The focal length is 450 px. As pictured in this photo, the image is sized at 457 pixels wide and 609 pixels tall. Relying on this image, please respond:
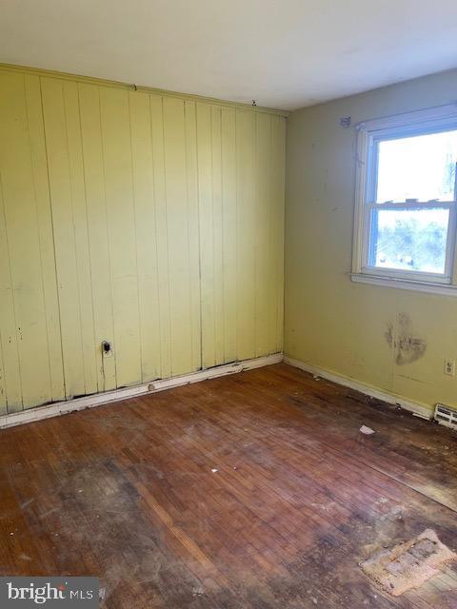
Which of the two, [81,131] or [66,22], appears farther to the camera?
[81,131]

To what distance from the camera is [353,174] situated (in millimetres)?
3682

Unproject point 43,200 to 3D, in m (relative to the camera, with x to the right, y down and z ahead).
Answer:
(-1.28, -0.72, 3.12)

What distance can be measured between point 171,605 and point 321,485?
1069 millimetres

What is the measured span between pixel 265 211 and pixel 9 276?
2.30 metres

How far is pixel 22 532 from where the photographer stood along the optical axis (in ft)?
6.98

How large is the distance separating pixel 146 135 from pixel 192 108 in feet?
1.60

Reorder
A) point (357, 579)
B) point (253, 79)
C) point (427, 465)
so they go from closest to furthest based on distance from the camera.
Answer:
point (357, 579), point (427, 465), point (253, 79)

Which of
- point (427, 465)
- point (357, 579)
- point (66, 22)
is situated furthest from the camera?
point (427, 465)

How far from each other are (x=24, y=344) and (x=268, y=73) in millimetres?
2529

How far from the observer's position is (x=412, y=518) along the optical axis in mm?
2230

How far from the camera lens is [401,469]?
2652mm

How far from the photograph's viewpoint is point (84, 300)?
11.1 feet

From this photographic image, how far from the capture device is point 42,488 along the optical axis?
2469 millimetres

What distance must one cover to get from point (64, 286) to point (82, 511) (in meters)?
1.61

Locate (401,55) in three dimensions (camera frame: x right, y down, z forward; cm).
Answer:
(103, -148, 269)

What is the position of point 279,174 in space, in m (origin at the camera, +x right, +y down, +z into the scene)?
(0.49, -1.24, 4.30)

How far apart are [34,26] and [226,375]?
3.01 meters

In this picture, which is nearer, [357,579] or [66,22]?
[357,579]

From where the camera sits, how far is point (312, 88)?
3.43 m

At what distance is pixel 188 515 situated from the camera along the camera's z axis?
89.0 inches

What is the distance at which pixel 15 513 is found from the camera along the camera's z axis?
2268mm
